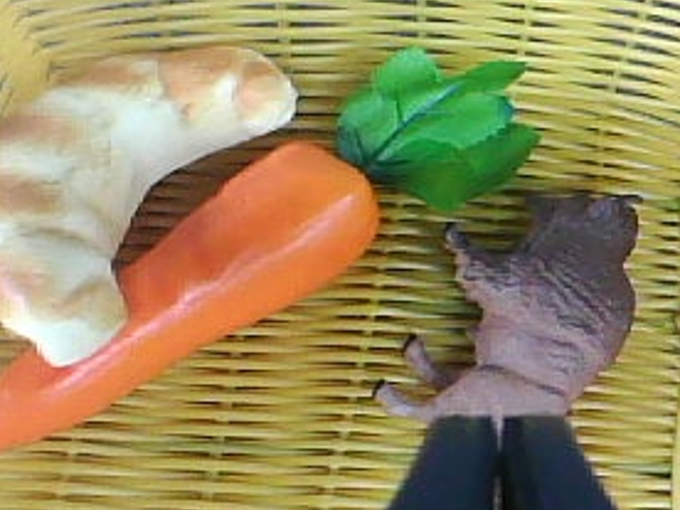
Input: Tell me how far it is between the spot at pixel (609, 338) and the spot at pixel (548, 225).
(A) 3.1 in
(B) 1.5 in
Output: B
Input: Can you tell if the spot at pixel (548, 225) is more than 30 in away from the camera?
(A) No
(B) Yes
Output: A
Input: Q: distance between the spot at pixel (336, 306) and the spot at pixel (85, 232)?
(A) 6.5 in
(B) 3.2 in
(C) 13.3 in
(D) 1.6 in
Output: B
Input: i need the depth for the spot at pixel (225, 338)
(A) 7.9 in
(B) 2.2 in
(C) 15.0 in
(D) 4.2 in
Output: C
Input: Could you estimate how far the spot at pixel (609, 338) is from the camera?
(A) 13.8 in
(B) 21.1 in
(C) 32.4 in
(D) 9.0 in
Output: A
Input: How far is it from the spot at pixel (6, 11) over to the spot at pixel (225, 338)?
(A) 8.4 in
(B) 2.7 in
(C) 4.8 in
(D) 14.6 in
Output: C
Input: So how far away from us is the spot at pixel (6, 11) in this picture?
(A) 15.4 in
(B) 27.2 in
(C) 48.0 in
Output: A
